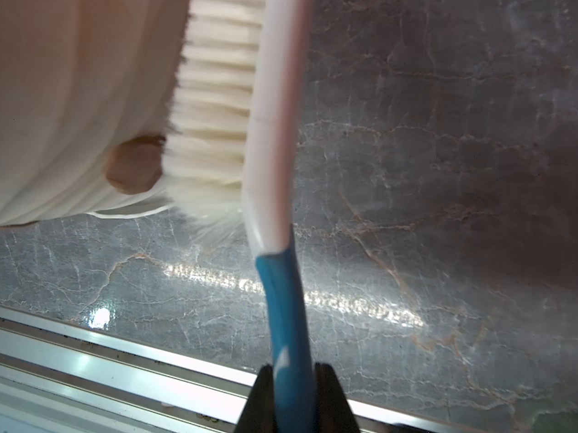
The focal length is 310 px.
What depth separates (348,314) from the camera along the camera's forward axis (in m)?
0.200

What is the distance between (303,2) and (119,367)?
0.266m

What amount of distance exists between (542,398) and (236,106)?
0.231 metres

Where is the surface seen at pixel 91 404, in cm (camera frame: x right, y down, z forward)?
(-15.7, 14.0, 24.8)

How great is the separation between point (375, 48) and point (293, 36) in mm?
138

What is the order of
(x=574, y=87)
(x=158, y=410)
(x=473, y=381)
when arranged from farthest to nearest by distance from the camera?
(x=158, y=410), (x=473, y=381), (x=574, y=87)

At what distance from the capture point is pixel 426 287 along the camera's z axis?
7.44 inches

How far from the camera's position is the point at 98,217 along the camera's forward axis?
0.217m

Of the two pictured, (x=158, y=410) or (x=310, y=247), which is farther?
(x=158, y=410)

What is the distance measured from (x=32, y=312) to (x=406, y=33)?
13.28 inches

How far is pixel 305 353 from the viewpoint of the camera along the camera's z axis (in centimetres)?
7.1

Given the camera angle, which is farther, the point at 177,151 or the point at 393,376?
the point at 393,376

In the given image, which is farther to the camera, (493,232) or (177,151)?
(493,232)

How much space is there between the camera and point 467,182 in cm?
17.9

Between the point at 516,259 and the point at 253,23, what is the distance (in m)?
0.187

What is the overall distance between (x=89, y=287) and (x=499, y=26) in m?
0.320

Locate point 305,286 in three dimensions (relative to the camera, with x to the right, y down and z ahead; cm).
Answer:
(1.1, 4.3, 20.4)

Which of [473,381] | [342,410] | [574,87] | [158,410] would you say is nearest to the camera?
[342,410]

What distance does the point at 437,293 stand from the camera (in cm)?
18.8

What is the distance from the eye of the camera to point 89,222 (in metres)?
0.234

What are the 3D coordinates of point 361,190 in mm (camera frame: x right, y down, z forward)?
(46, -15, 192)

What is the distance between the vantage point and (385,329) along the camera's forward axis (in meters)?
0.196

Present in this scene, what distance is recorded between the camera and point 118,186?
12.6 centimetres
